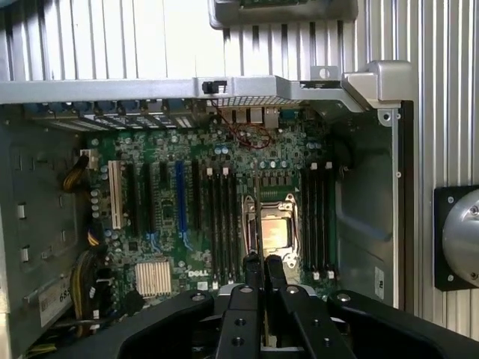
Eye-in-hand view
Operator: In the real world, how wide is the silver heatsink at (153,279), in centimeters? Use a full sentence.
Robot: Side to side, the width of the silver heatsink at (153,279) is about 4.3 cm.
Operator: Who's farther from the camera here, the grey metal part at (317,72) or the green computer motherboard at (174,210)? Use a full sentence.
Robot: In terms of distance to the camera, between the grey metal part at (317,72) and the green computer motherboard at (174,210) the larger belongs to the green computer motherboard.
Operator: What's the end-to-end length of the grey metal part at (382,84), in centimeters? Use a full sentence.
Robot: Measured along its longest side, the grey metal part at (382,84) is about 5.9 cm.
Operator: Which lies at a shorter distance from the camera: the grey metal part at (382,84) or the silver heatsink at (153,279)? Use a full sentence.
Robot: Of the two, the grey metal part at (382,84) and the silver heatsink at (153,279), the one nearest the camera is the grey metal part.
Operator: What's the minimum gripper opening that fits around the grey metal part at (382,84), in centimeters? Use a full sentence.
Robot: To fit around the grey metal part at (382,84), the fingers should spread 3.9 cm.
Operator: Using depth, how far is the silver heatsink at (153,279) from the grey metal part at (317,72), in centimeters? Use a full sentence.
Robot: As the crow flies, the silver heatsink at (153,279) to the grey metal part at (317,72) is 31.5 cm.
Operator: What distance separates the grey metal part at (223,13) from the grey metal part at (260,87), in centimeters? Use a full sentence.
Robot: The direct distance between the grey metal part at (223,13) and the grey metal part at (260,87) works out to 19.6 cm.
